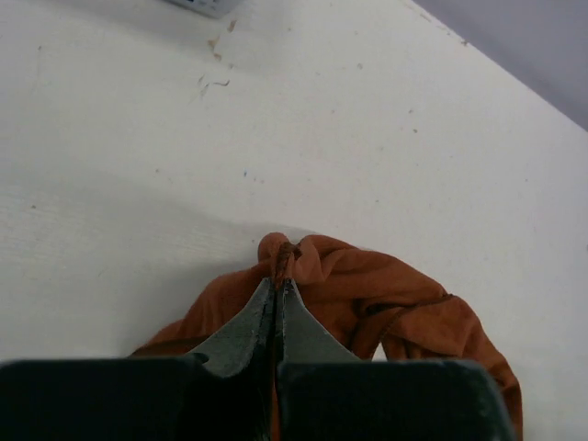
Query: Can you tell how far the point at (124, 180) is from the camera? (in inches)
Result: The point at (124, 180) lies at roughly 11.1 in from the camera.
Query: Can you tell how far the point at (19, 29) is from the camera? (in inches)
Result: The point at (19, 29) lies at roughly 10.5 in from the camera.
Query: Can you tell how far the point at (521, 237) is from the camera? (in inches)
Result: The point at (521, 237) lies at roughly 21.0 in from the camera.
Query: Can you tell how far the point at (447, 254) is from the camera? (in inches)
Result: The point at (447, 254) lies at roughly 17.7 in from the camera.
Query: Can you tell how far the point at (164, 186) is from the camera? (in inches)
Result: The point at (164, 186) lies at roughly 11.7 in from the camera.
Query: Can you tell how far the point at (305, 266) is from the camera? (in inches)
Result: The point at (305, 266) lies at roughly 12.4 in from the camera.
